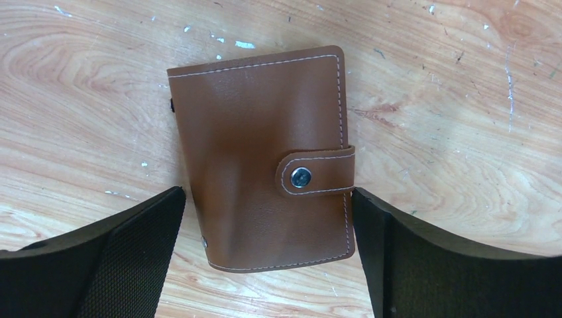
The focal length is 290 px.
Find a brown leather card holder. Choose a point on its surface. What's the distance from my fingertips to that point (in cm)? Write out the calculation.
Where the fingertips would meet: at (266, 194), depth: about 14.9 cm
Brown leather card holder: at (260, 104), depth: about 12.0 cm
Ahead = object depth - fingertip depth = 12.0 - 14.9 = -2.9 cm
Right of the fingertips: about -0.1 cm
Down from the fingertips: about -4.2 cm
Total distance = sqrt(ahead^2 + right^2 + down^2) = sqrt((-2.9)^2 + (-0.1)^2 + (-4.2)^2) = 5.1 cm
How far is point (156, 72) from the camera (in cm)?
13.2
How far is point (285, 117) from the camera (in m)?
0.12
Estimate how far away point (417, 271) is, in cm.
7.8
